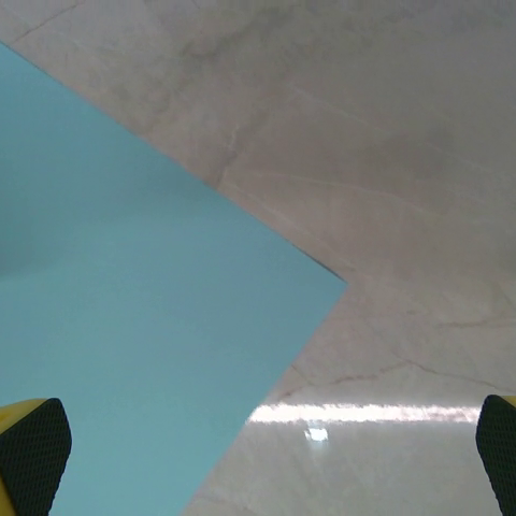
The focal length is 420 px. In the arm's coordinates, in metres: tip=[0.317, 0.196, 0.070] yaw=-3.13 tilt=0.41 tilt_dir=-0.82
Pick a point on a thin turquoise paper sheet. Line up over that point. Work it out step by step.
Thin turquoise paper sheet: pixel (97, 282)
Spot straight below the gripper: (319, 333)
Gap right in the image ≈ -0.092 m
Gap up in the image ≈ 0.014 m
Image right, in the arm's axes = (cos(yaw), sin(yaw)) = (cos(-3.13), sin(-3.13)) = (-1.000, -0.012)
Image up, in the arm's axes = (-sin(yaw), cos(yaw)) = (0.012, -1.000)
Move = gap right · image right + gap up · image up = -0.092 · (-1.000, -0.012) + 0.014 · (0.012, -1.000) = (0.092, -0.013) m
New position = tip + move = (0.317, 0.196) + (0.092, -0.013) = (0.409, 0.183) m
Distance to move = √(0.092² + (-0.013)²) = 0.093 m
Already lined up (within 0.02 m)? 0.093 ≥ 0.02, so no
